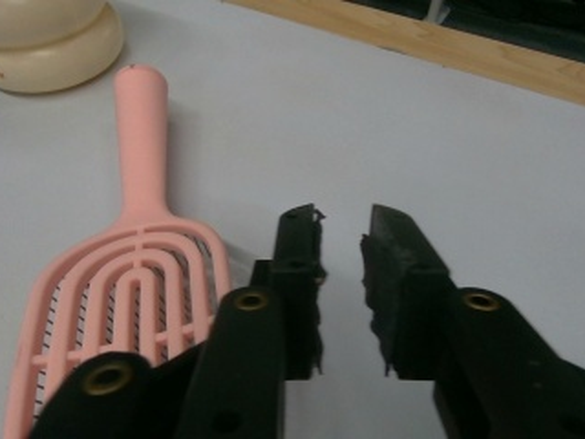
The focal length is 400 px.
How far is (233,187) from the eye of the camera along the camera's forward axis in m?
0.223

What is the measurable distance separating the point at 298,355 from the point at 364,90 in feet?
0.767

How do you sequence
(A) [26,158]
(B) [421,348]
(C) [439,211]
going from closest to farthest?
(B) [421,348] → (C) [439,211] → (A) [26,158]

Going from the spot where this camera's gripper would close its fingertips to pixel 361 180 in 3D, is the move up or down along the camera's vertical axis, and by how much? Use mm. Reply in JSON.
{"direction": "up", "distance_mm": 29}

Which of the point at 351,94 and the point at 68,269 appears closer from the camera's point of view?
the point at 68,269

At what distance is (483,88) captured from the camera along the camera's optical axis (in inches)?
10.93

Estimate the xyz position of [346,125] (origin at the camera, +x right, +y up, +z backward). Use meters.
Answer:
(0.035, 0.060, -0.255)

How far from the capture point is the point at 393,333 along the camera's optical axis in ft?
0.256

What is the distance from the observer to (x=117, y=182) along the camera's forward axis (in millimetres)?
226

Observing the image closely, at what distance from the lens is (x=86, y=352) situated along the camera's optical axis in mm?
137

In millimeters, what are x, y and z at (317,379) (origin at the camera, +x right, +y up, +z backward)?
(10, -65, -162)

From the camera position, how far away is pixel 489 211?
0.213 meters

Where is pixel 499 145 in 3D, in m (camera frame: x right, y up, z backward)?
(0.130, 0.046, -0.244)

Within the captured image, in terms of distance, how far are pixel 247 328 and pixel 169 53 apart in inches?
11.42

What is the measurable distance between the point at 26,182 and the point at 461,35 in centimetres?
36.3

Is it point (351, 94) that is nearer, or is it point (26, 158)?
point (26, 158)

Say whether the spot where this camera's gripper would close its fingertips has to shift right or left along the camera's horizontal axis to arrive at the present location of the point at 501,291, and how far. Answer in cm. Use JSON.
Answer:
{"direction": "right", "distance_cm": 8.7}

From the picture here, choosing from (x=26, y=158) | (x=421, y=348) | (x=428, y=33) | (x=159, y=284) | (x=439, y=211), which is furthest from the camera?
(x=428, y=33)

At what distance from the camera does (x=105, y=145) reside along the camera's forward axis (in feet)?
0.799

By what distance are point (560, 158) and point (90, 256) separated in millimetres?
261

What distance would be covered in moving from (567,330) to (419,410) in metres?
0.079

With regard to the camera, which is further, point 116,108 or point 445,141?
point 445,141

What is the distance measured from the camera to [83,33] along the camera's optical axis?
25.8 centimetres

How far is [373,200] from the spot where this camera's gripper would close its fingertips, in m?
0.112

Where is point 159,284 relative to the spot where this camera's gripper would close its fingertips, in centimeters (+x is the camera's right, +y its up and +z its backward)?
(-6.3, -1.9, -4.4)

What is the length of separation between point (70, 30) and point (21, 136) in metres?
0.073

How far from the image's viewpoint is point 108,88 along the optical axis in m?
0.277
